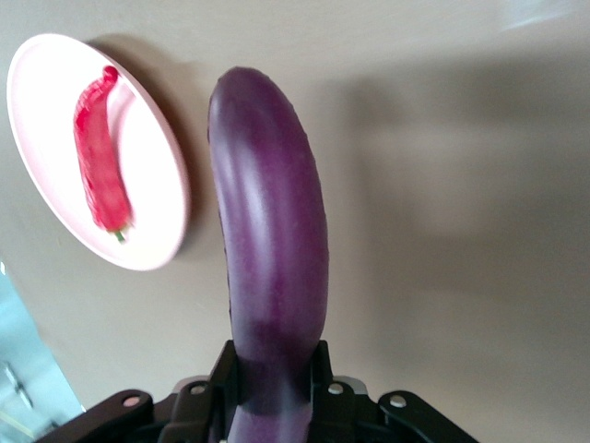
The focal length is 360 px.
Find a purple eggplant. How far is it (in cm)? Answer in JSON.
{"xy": [265, 173], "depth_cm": 10.3}
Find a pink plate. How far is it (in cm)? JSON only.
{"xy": [53, 66], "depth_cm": 29.1}
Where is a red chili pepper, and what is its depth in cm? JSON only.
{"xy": [107, 198], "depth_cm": 32.7}
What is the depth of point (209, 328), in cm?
38.3
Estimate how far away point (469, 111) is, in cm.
17.8
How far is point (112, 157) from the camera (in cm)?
31.4
